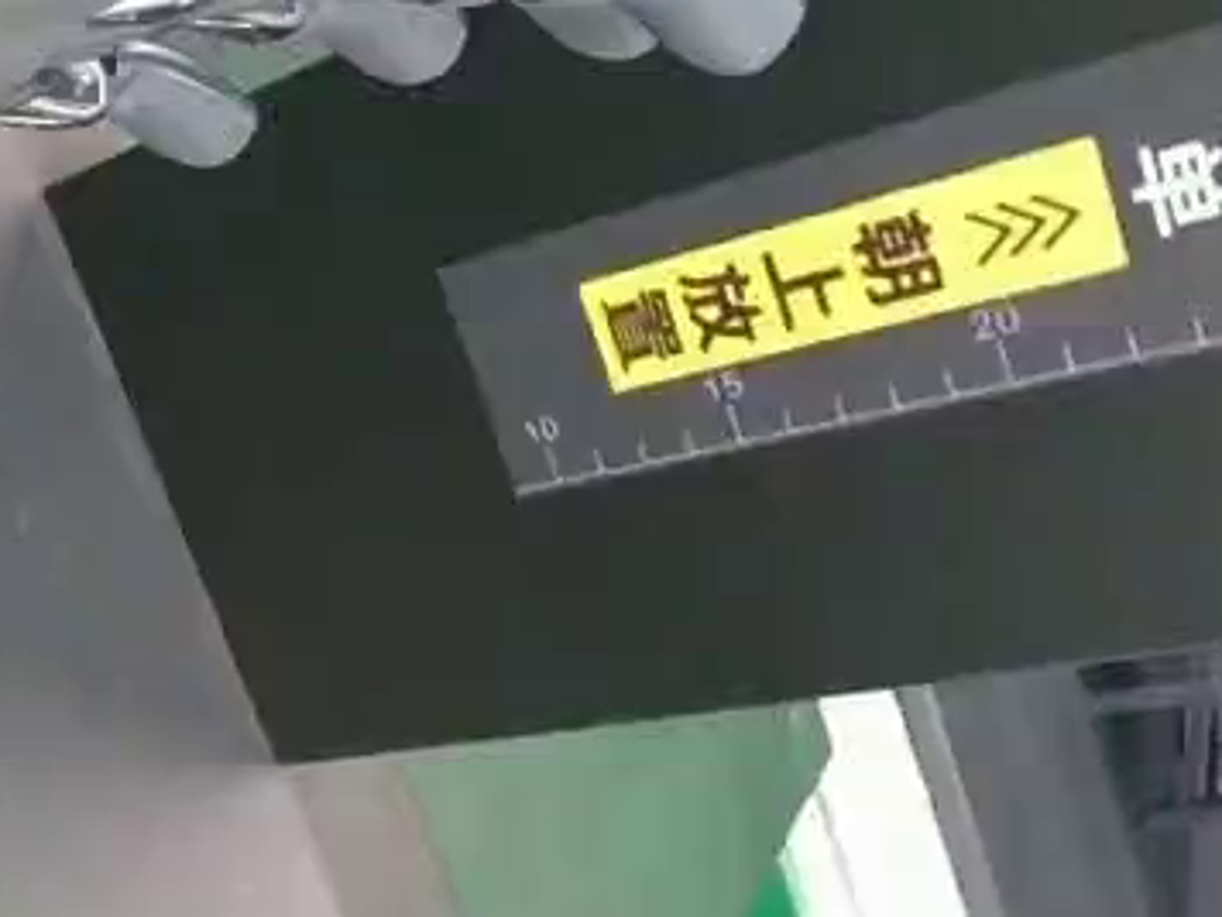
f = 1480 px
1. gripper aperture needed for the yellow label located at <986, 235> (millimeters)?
Close to 21 millimeters.
